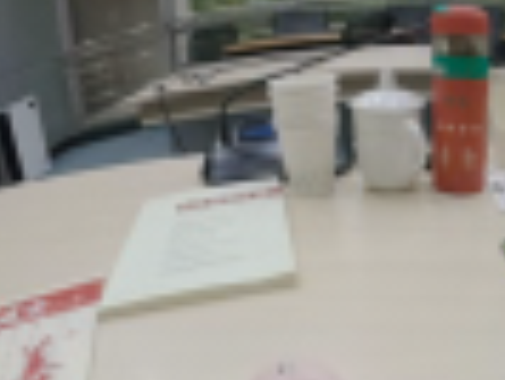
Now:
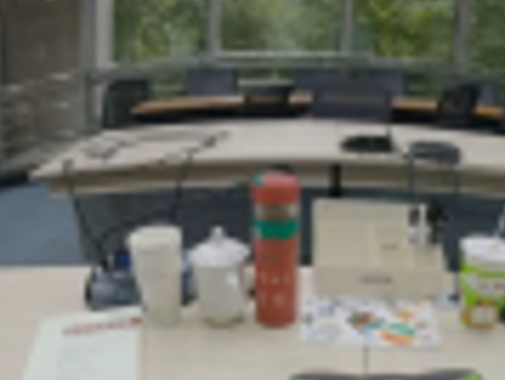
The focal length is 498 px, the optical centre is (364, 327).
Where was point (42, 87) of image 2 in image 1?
[120, 42]
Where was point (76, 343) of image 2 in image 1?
[194, 216]
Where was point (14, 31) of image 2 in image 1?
out of view
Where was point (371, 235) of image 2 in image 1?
out of view
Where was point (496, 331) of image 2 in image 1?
out of view
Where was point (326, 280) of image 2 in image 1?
out of view
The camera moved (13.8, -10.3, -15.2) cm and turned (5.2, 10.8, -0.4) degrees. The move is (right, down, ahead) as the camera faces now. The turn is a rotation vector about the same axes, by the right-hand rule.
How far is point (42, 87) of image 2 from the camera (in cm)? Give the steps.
Same point in image 1: (120, 42)
Lens distortion: too large to triangulate
Estimated depth ≈ 399.7 cm
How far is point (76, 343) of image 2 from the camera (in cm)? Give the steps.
Same point in image 1: (194, 216)
Lens distortion: too large to triangulate
Estimated depth ≈ 64.4 cm
